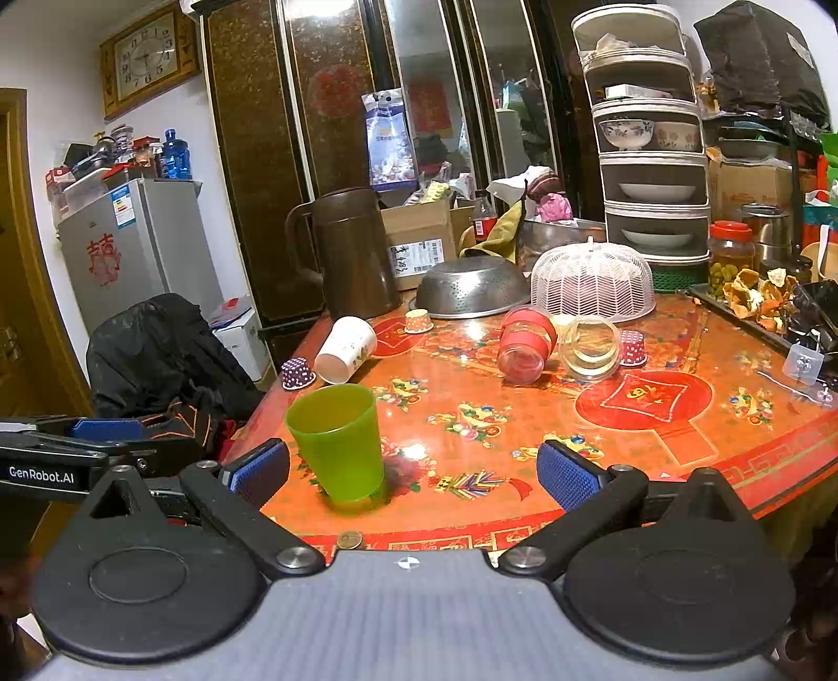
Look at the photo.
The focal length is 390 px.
### What's the green cup near (344, 436)'s width, in centimeters? Round it. Just the number.
6

### Range to the metal bowl near (481, 284), in centimeters? Round it. Just the number.
68

### What is the distance between the camera and the green cup near (344, 436), in centimeters? Round it. Just the number.
27

